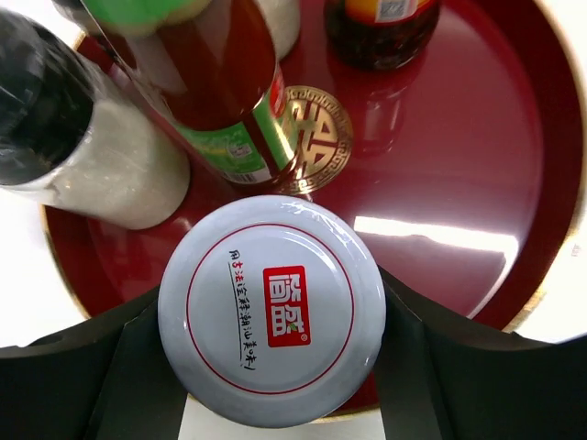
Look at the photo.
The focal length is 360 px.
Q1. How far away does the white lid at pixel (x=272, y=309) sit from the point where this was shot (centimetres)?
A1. I'd say 9.3 cm.

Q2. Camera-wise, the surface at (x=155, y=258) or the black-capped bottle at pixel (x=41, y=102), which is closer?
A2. The nearer one is the black-capped bottle at pixel (x=41, y=102).

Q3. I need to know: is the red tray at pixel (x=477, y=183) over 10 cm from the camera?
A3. yes

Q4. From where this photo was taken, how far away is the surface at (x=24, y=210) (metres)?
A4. About 0.237 m.

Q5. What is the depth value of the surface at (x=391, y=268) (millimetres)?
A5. Close to 197 mm.

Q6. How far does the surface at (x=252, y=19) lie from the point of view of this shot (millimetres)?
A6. 114 mm.

